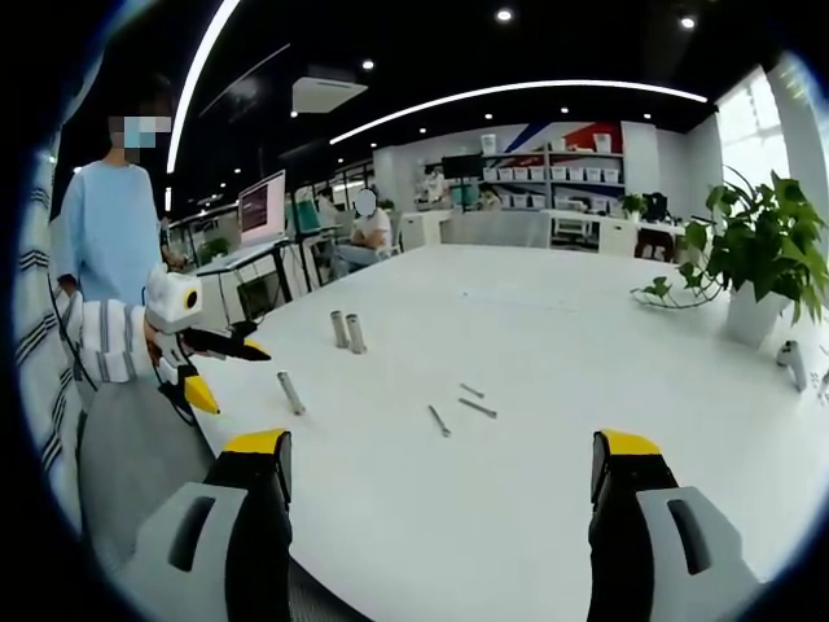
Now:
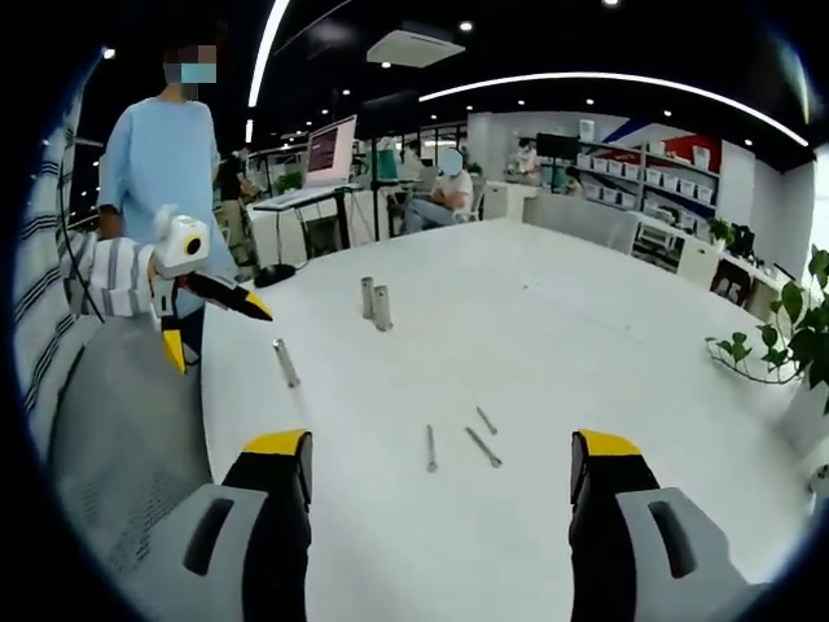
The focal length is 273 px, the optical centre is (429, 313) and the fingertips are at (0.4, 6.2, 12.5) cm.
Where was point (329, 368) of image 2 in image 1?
[327, 391]
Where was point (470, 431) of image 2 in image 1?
[463, 400]
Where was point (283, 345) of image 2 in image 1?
[286, 376]
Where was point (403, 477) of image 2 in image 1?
[419, 449]
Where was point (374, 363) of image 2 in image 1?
[364, 377]
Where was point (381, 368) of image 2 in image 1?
[371, 380]
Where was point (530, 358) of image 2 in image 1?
[488, 342]
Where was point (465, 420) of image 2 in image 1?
[456, 394]
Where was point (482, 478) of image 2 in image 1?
[487, 433]
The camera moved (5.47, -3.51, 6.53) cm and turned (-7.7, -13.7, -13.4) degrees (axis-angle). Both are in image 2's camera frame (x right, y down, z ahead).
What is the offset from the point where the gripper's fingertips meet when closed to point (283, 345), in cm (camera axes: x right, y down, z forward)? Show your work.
In image 1: (286, 376)
Lens distortion: noticeable, but triangulation still works here
Corrected for the turn = (286, 376) rotated by (7.7, 13.7, 13.4) degrees = (357, 311)
Disparity in x = 357 - 283 = 74 px
Pixels from centre = 357 - 429 = -72 px
Depth = (focal length · move right - pixels from centre · move ahead) / disparity = (273 · 5.47 - (-72) · 6.53) / 74 = (1493.31 - (-470.16)) / 74 = 1963.47 / 74 = 26.5 cm
Right of the camera ≈ -15.9 cm
Down from the camera ≈ 3.4 cm
Offset = (right, down, depth) - fingertips = (-15.9, 3.4, 26.5) - (0.4, 6.2, 12.5) = (-16.3, -2.8, 14.0) cm
Between the fingers? no
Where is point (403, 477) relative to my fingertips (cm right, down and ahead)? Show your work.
In image 1: (419, 449)
Lens distortion: too large to triangulate
Depth ≈ 20.3 cm
Right of the camera ≈ -2.2 cm
Down from the camera ≈ 14.0 cm
Offset = (right, down, depth) - fingertips = (-2.2, 14.0, 20.3) - (0.4, 6.2, 12.5) = (-2.6, 7.8, 7.8) cm
Between the fingers? no
